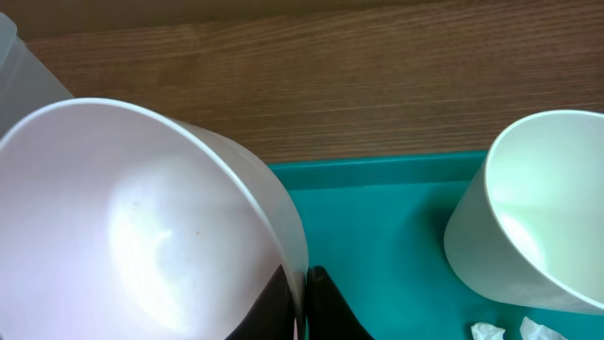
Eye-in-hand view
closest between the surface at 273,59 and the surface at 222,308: the surface at 222,308
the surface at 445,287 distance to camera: 17.4 cm
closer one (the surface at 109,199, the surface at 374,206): the surface at 109,199
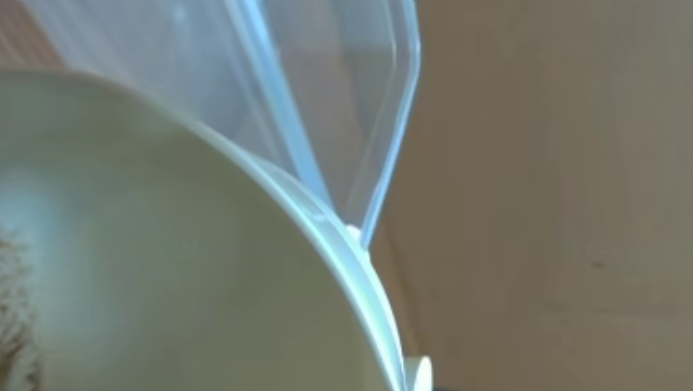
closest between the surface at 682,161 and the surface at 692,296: the surface at 682,161
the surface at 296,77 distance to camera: 41.3 cm
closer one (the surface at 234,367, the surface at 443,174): the surface at 234,367
